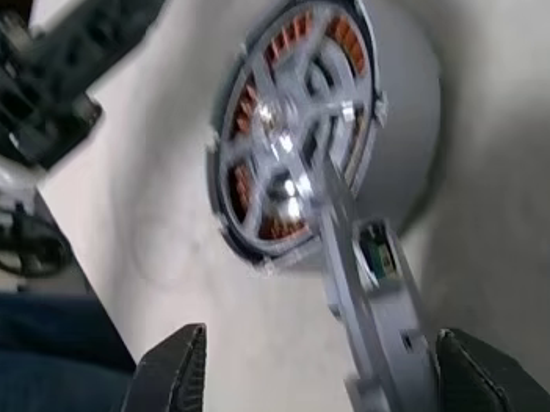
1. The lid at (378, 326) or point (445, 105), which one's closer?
lid at (378, 326)
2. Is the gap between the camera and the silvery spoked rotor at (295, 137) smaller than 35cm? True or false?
True.
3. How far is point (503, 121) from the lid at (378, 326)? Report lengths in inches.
2.6
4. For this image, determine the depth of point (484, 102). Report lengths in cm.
14.8
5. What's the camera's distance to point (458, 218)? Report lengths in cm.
14.8
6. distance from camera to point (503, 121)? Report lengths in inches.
5.6
